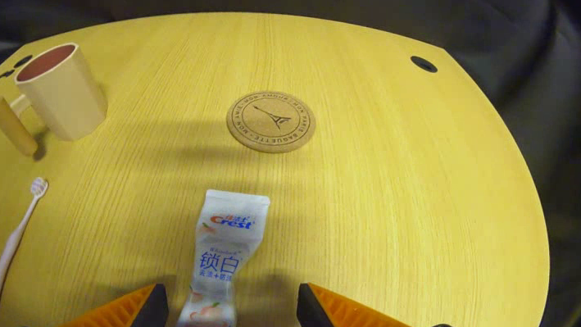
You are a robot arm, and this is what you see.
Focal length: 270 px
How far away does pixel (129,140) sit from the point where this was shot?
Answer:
23.3 cm.
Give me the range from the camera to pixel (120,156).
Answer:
21.9 cm.
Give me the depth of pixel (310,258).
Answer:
19.1 cm.
